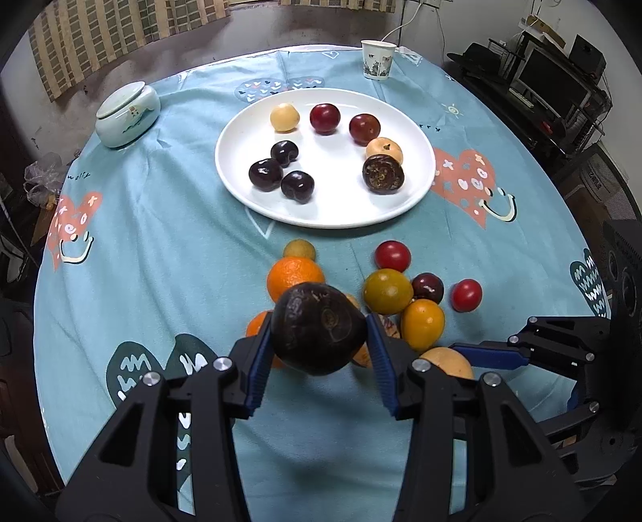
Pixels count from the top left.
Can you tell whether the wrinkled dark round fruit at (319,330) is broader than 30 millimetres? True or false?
True.
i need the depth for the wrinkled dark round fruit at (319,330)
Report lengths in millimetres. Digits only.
99
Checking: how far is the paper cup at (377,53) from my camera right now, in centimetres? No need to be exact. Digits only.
35
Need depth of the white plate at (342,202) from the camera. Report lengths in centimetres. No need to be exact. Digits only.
25
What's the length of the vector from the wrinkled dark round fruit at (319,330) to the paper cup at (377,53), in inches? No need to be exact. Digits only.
20
